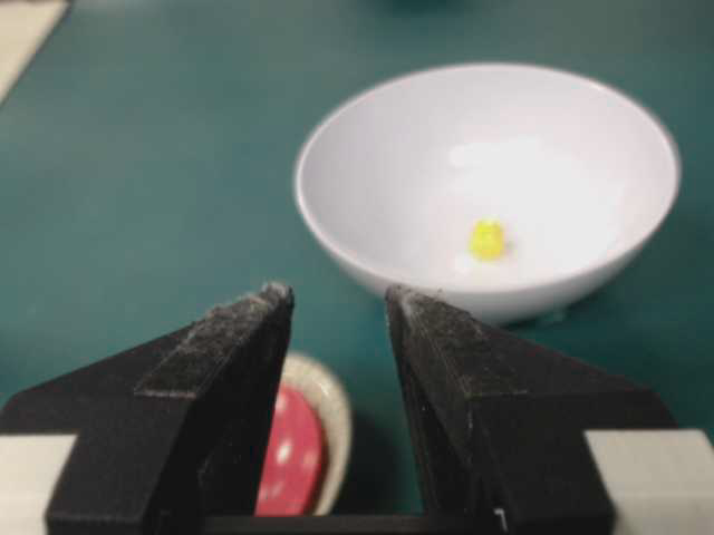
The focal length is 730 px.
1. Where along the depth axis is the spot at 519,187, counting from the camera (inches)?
roughly 14.1 in
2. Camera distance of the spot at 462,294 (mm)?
roughly 252 mm
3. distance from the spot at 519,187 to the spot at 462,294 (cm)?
roughly 12.7 cm
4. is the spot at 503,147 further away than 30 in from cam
nope
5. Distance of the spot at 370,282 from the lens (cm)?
roughly 27.0 cm
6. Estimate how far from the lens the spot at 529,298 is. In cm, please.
roughly 25.3 cm
